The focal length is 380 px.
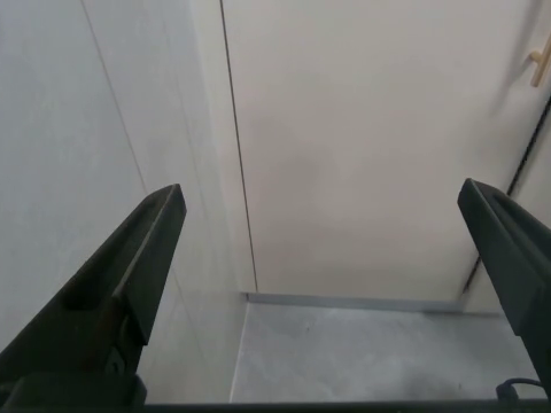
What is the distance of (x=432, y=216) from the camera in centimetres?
59.2

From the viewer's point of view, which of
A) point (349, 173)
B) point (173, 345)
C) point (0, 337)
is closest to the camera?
point (0, 337)

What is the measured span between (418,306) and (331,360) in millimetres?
242

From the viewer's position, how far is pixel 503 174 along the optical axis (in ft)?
1.744

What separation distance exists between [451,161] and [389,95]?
141 mm

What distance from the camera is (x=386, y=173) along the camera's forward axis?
549mm

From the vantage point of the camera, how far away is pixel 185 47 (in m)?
0.404

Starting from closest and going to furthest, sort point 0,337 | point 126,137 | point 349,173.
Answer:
point 0,337 < point 126,137 < point 349,173

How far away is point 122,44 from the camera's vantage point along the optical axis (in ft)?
0.887

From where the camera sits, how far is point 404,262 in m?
0.666

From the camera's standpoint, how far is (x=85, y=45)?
8.94 inches

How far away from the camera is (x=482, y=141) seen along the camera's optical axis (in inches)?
19.73

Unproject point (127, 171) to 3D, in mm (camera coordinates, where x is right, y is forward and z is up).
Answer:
(-109, 284, 26)

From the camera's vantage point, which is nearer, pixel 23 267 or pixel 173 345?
pixel 23 267

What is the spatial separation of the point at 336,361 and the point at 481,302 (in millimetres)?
312

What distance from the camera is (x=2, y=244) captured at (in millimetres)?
173

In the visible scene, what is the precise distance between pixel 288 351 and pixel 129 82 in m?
0.641

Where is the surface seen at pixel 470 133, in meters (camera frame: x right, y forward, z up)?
(0.266, 0.495, 0.100)

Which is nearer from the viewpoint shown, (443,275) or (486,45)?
(486,45)

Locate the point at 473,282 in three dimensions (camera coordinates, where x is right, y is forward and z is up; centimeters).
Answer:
(37.9, 68.9, -14.6)

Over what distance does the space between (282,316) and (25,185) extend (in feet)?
2.320

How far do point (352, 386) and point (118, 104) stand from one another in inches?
26.30
